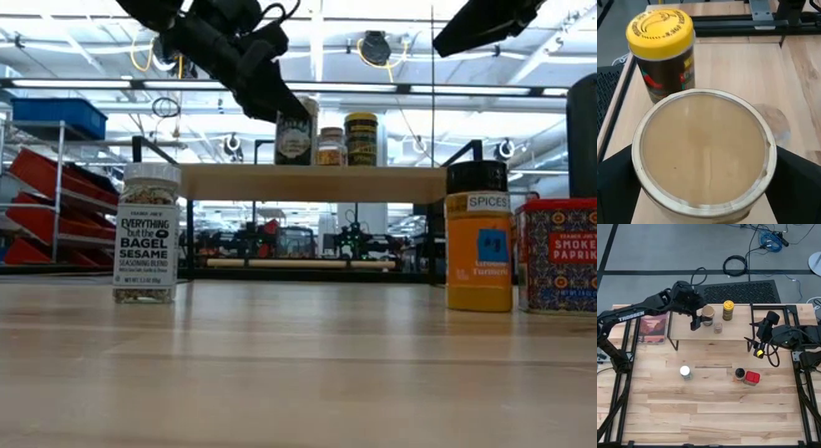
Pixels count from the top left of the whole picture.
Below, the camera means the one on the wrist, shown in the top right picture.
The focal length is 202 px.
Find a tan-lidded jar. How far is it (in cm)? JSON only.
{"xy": [704, 149], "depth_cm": 8.4}
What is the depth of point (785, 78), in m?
0.242
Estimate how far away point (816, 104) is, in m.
0.390
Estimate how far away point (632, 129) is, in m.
0.219
